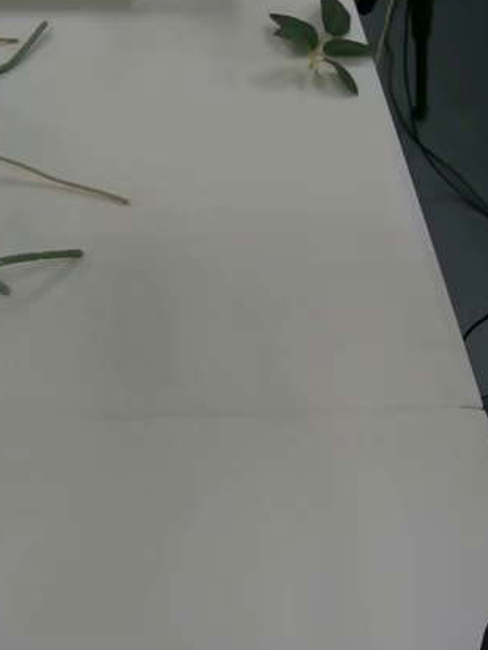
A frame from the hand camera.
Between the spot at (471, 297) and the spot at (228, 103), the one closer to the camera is the spot at (228, 103).
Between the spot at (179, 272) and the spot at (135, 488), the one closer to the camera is the spot at (135, 488).
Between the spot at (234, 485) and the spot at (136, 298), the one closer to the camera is the spot at (234, 485).
